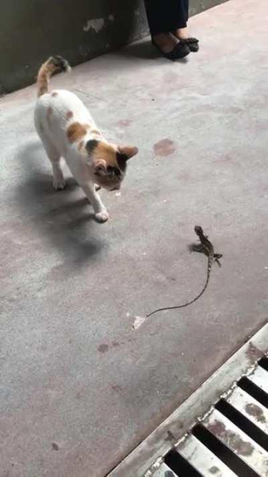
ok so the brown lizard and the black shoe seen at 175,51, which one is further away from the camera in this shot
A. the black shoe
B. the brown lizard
A
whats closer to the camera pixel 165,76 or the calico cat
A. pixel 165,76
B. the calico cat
B
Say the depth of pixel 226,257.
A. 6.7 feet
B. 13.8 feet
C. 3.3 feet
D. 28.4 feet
A
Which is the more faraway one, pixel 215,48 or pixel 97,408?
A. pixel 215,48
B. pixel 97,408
A
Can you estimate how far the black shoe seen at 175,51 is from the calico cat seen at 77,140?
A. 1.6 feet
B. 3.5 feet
B
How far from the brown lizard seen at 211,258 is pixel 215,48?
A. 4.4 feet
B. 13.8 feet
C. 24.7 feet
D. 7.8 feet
A
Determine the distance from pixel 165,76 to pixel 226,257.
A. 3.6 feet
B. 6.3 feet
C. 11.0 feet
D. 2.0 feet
A
